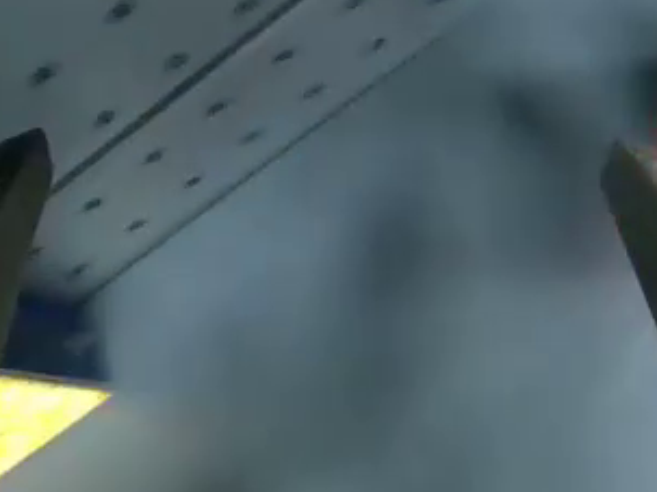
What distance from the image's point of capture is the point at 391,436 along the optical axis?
19.9 cm

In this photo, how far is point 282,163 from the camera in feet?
0.775

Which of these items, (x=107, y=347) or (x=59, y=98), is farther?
(x=107, y=347)

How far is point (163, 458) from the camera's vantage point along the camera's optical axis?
218 millimetres

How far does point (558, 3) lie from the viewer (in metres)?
0.221

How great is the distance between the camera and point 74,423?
0.231 metres

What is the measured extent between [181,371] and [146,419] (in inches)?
0.72

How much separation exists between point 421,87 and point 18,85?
12.3cm

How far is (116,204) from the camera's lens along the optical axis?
0.214 metres

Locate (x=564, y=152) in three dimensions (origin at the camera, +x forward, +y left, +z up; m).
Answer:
(0.207, -0.067, 0.027)

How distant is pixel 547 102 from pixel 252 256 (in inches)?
3.99

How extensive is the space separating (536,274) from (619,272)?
2.0 cm

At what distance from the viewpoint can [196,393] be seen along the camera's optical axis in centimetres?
22.1

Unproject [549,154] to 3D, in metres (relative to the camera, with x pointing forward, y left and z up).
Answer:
(0.208, -0.063, 0.026)

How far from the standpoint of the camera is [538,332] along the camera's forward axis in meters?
0.195

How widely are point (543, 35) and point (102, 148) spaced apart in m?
0.136

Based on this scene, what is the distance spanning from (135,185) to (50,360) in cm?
5.9

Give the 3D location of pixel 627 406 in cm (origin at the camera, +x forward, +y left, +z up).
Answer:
(18.4, -7.3, -3.9)

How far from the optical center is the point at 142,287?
0.785 ft
